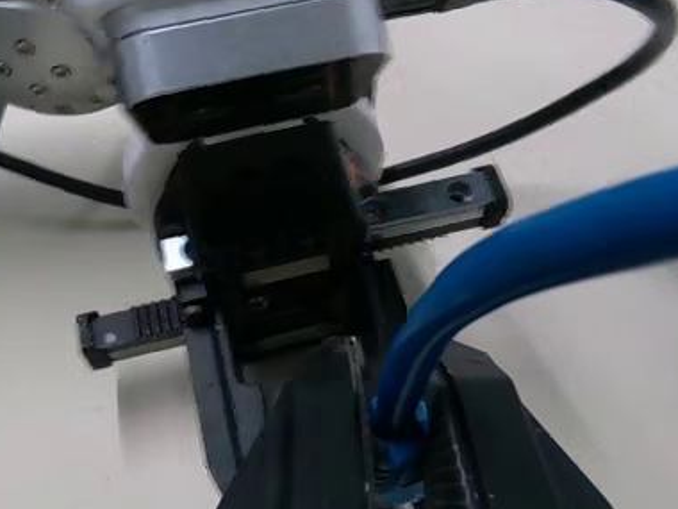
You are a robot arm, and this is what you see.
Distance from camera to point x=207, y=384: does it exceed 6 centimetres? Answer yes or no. yes
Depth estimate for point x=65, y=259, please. 23.2 centimetres
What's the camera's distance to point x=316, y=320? 16.4 centimetres
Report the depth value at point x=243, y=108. 12.2 centimetres
